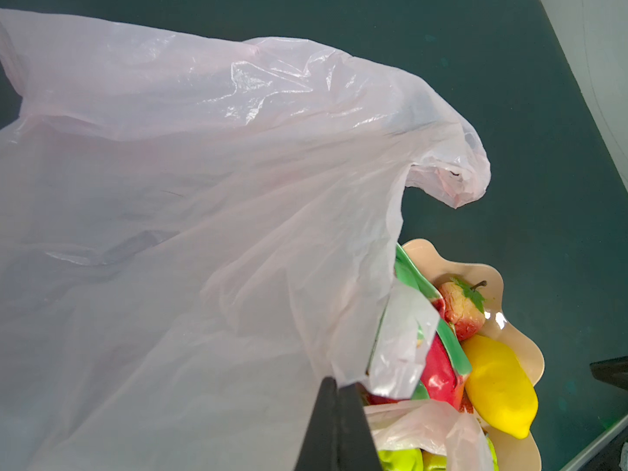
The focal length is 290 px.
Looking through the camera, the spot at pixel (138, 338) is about 0.273 meters away.
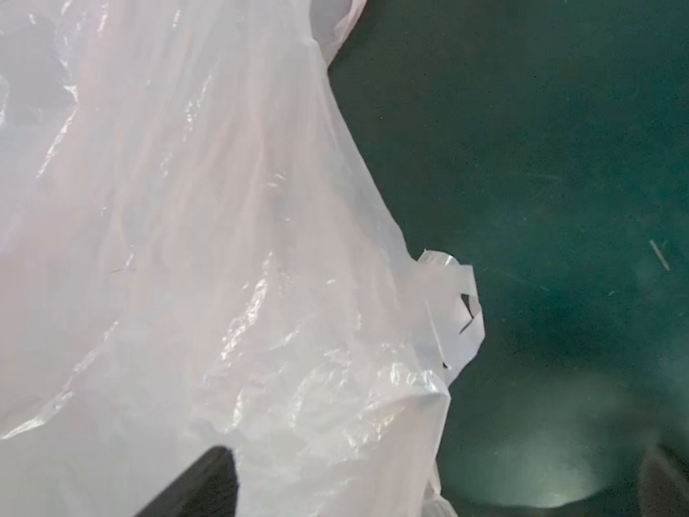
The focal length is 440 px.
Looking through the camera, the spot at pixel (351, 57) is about 0.224 meters away.
